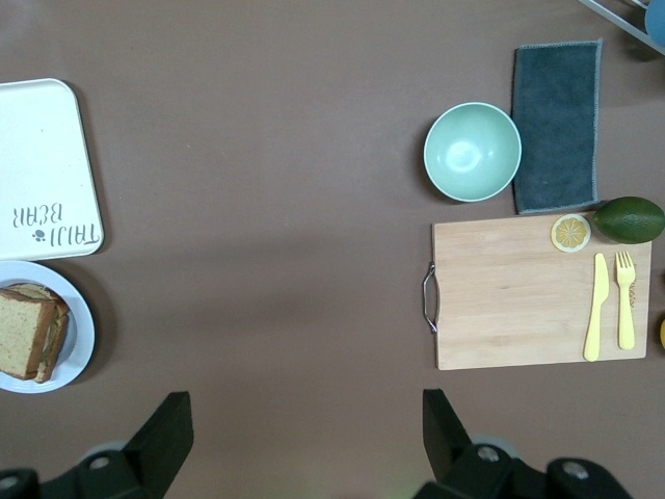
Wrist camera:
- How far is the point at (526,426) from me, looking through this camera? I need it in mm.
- 665 mm
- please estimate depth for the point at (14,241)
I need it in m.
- 0.640 m
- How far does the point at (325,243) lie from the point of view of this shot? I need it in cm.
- 62.6 cm
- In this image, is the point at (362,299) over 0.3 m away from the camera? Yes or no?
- yes
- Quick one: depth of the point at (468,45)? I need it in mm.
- 573 mm
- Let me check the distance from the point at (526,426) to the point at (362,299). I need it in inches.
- 13.8 in
